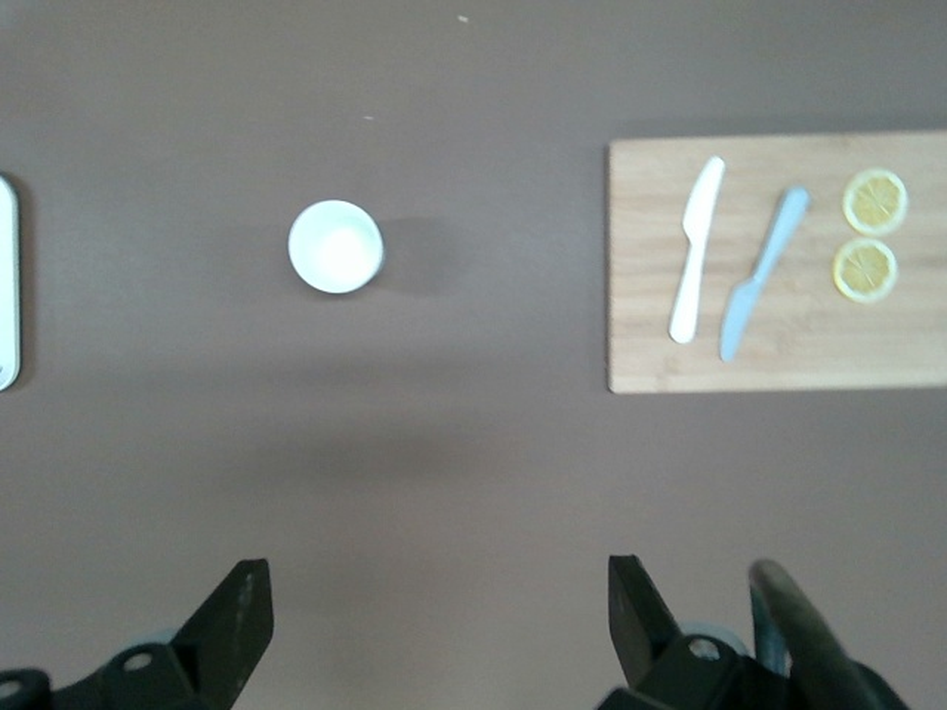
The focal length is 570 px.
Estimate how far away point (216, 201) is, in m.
0.555
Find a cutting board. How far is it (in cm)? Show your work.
Location: (810, 339)
Edges: (775, 136), (780, 389)
Span in pixels = √((780 - 775)² + (389 - 136)²) = 253 px
Actual span ≈ 23.9 cm
Depth = focal length · actual span / span in pixels = 570 · 23.9 / 253 = 53.8 cm
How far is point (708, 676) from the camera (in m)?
0.098
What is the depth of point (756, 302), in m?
0.545
